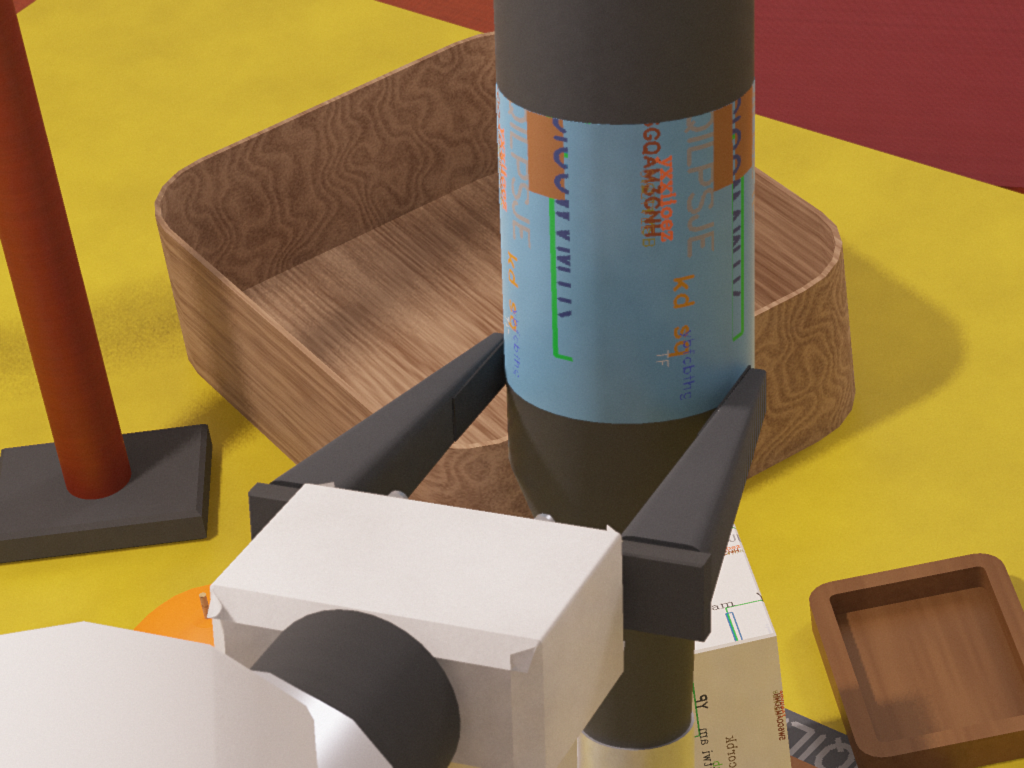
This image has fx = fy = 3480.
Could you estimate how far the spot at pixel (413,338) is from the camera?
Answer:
1.46m
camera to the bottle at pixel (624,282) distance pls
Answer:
0.80m
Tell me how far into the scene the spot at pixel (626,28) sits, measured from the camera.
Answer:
0.77m
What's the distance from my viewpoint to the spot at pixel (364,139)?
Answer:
1.50m
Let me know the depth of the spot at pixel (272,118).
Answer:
1.62m
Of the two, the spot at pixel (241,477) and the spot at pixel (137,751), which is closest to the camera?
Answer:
the spot at pixel (137,751)
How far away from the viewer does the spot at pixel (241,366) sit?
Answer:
1.41m
